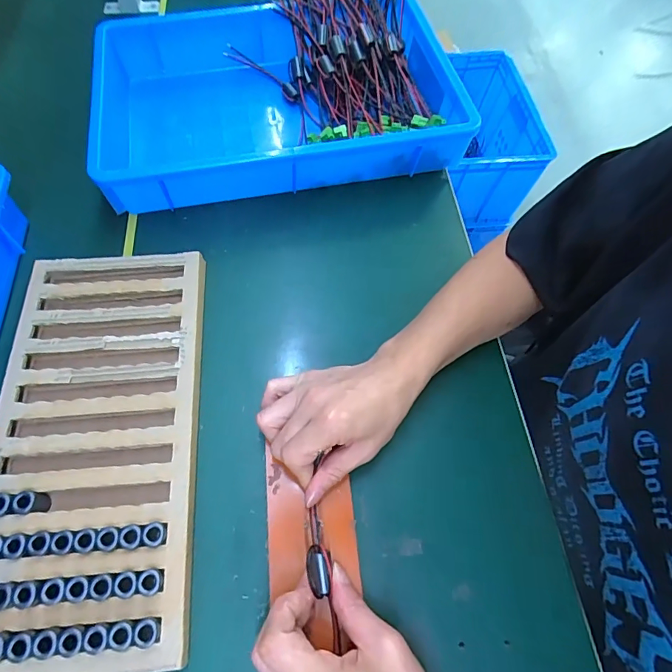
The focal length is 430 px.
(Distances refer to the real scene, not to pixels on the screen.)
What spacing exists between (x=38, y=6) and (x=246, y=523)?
772mm

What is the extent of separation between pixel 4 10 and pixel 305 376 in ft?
2.415

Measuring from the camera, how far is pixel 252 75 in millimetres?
581

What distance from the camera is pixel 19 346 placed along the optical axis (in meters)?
0.388

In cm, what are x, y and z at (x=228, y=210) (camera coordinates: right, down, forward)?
(-13.0, -15.1, 50.0)

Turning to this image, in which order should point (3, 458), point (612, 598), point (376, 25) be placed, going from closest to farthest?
point (612, 598) → point (3, 458) → point (376, 25)

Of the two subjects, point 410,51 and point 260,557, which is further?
point 410,51

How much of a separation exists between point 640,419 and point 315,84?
1.711ft

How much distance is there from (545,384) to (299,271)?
10.52 inches

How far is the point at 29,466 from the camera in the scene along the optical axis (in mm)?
359

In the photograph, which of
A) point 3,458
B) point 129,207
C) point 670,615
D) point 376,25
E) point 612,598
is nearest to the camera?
point 670,615

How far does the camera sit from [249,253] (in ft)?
1.589

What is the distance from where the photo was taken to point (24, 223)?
0.447m

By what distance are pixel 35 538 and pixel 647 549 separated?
1.356ft

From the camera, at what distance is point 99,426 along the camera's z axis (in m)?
0.387

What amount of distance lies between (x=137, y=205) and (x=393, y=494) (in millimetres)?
406

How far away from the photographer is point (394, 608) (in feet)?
1.131

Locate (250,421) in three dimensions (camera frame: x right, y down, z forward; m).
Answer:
(-0.082, 0.080, 0.409)

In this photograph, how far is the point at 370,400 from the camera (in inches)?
13.78

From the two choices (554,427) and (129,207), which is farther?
(129,207)

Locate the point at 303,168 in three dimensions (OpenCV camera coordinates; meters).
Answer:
(-0.037, -0.187, 0.468)

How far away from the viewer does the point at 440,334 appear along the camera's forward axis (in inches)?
15.43

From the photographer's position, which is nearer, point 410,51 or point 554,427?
point 554,427
